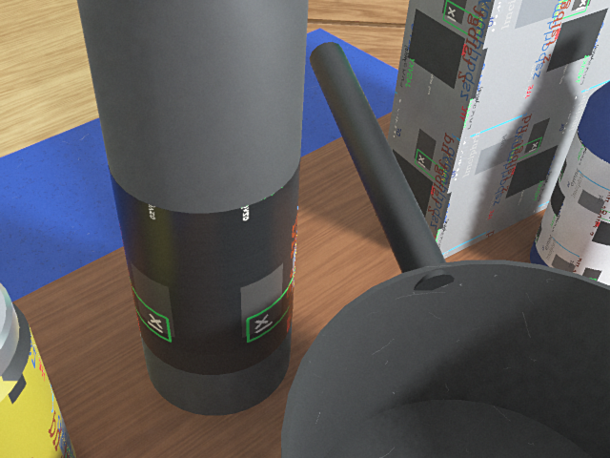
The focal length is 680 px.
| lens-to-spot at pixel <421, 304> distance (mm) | 337 |
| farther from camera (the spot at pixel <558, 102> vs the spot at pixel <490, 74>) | spot at pixel <558, 102> |
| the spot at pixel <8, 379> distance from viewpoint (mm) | 267 |
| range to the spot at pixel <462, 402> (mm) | 399 |
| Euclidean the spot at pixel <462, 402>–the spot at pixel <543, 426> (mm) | 47 |
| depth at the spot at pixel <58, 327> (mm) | 430 |
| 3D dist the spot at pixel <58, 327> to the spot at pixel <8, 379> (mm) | 168 |
